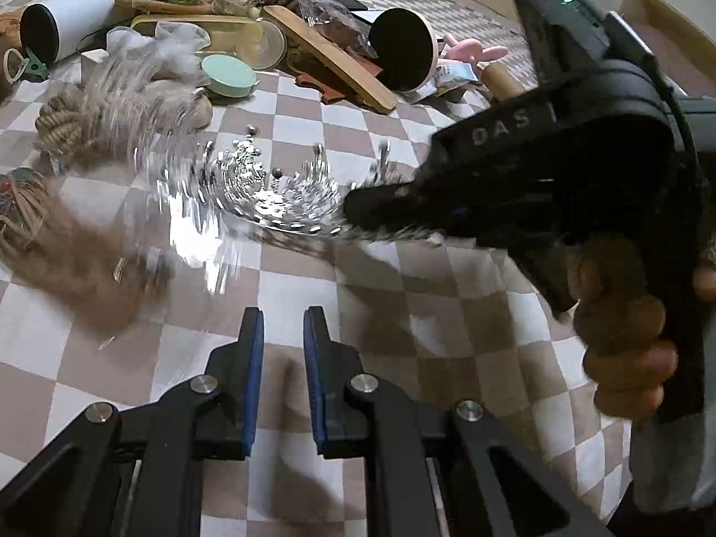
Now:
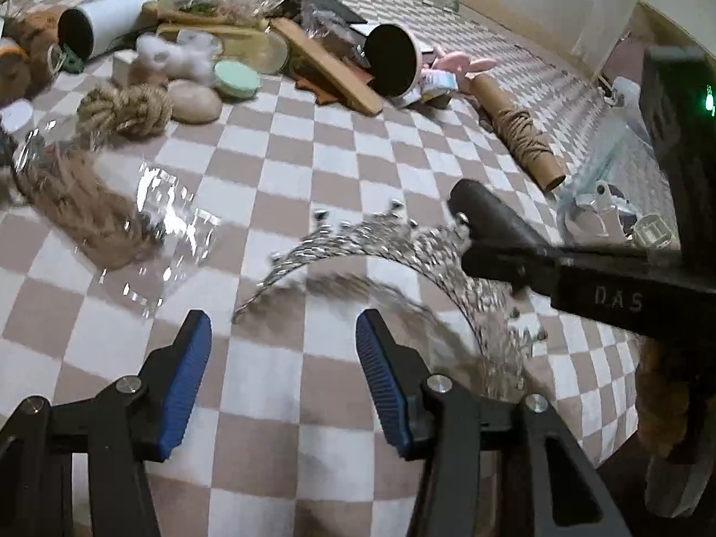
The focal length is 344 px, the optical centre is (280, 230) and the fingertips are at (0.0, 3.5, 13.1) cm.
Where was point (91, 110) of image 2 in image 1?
[52, 123]
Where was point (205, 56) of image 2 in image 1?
[190, 49]
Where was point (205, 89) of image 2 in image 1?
[191, 90]
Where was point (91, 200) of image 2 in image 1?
[64, 244]
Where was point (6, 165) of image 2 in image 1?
out of view
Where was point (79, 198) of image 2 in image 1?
[49, 243]
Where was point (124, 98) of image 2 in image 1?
[94, 107]
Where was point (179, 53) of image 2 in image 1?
[158, 49]
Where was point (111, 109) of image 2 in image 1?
[77, 120]
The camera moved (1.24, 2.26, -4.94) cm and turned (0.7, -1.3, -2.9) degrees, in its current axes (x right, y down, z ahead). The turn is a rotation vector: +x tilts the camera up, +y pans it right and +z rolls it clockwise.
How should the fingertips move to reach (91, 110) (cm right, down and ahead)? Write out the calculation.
Same point in image 1: (52, 123)
Lens distortion: too large to triangulate
Estimated depth ≈ 21.0 cm
Right of the camera ≈ -13.6 cm
Down from the camera ≈ -8.6 cm
Offset = (right, down, depth) − fingertips = (-13.6, -8.6, 21.0) − (0.0, 3.5, 13.1) = (-13.6, -12.1, 7.9) cm
Would closing now pinch that exact spot? no
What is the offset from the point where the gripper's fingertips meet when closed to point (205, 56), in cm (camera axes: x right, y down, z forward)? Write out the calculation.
Same point in image 1: (190, 49)
Lens distortion: too large to triangulate
Estimated depth ≈ 28.6 cm
Right of the camera ≈ -7.0 cm
Down from the camera ≈ -16.3 cm
Offset = (right, down, depth) − fingertips = (-7.0, -16.3, 28.6) − (0.0, 3.5, 13.1) = (-7.0, -19.8, 15.5) cm
Would closing now pinch that exact spot? no
